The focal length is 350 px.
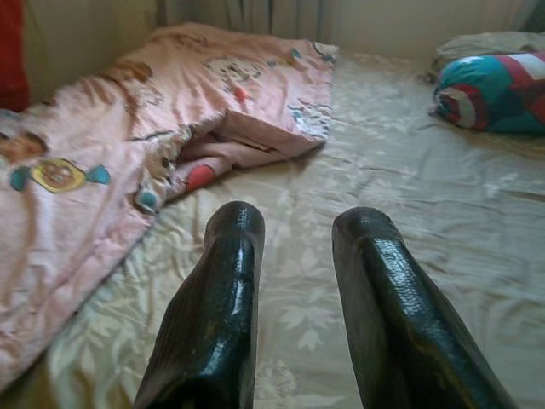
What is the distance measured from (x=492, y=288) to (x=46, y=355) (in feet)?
2.022

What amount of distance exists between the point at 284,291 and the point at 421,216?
33.0 centimetres

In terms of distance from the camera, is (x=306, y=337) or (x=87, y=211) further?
(x=87, y=211)

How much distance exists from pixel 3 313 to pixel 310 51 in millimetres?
1125

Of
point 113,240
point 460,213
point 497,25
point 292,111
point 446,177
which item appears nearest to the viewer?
point 113,240

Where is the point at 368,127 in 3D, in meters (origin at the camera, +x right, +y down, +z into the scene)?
(0.253, -0.206, 0.903)

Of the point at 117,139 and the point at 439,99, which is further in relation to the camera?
the point at 439,99

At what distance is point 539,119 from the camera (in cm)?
87.6

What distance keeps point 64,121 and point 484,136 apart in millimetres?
1032

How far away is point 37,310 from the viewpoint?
0.403 m

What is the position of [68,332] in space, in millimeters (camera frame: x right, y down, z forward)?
(-242, 151, 403)

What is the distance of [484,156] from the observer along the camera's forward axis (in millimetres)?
844

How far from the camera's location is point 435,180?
0.749 m

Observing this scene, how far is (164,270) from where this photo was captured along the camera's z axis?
49.4cm

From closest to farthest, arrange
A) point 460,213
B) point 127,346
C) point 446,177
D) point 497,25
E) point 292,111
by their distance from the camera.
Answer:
point 127,346 < point 460,213 < point 446,177 < point 292,111 < point 497,25

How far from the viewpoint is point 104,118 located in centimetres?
74.8

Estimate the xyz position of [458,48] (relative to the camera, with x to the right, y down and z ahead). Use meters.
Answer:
(0.608, -0.511, 1.104)

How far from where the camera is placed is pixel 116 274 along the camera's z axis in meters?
0.472

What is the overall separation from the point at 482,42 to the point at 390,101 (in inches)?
14.97

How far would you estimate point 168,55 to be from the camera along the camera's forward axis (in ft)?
3.528

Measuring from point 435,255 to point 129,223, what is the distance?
0.500 m

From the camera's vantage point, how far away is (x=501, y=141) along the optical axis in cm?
90.1

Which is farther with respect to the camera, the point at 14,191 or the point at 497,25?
the point at 497,25
